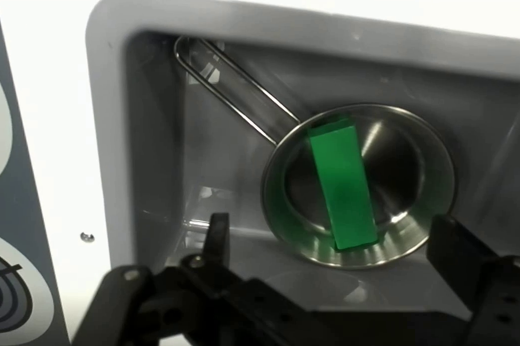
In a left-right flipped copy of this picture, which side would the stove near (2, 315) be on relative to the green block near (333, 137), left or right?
Right

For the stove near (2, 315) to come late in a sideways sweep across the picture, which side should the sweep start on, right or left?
Right

